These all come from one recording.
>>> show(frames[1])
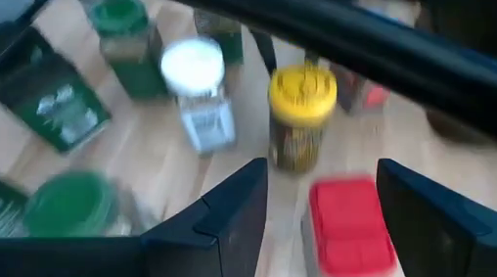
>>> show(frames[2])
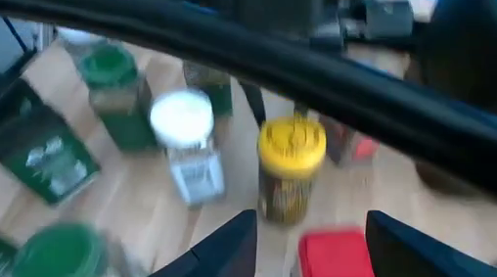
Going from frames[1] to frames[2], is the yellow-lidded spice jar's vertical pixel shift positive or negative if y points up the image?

negative

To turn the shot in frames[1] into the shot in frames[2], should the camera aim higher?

yes

